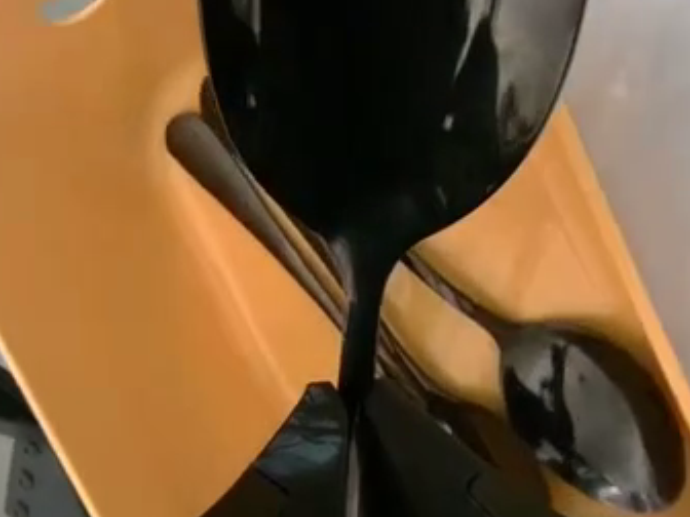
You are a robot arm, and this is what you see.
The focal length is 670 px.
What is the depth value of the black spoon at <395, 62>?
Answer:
Around 3.3 inches.
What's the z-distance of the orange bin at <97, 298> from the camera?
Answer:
Maybe 7.3 inches.
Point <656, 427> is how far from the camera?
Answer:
It's roughly 6.3 inches from the lens.
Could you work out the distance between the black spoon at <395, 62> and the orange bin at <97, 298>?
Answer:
It's about 5.2 inches.
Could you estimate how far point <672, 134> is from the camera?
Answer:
Around 6.3 inches.
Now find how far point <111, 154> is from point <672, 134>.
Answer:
Around 6.0 inches.
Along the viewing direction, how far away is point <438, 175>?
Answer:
Maybe 3.5 inches.
